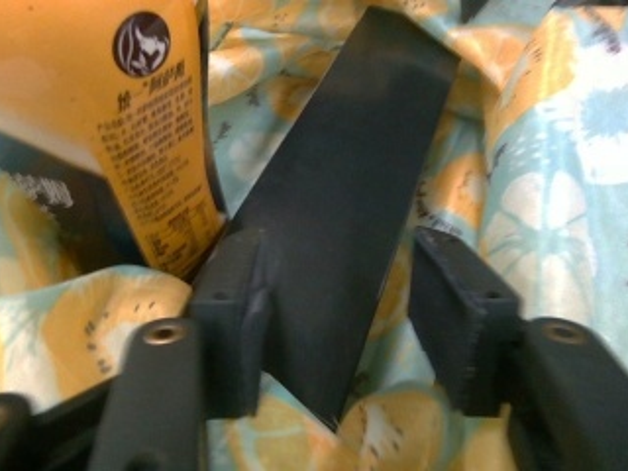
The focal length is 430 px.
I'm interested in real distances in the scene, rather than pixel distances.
**Distance of pixel (59,22) relative to pixel (183,340)? Round it. Don't use digits.**
Five centimetres

**Tell me which of pixel (197,387) and pixel (163,189) sits nearer to the lens.**
Pixel (197,387)

**What's the camera's distance to pixel (55,201)? Round it. Don't use digits.**
Nine centimetres

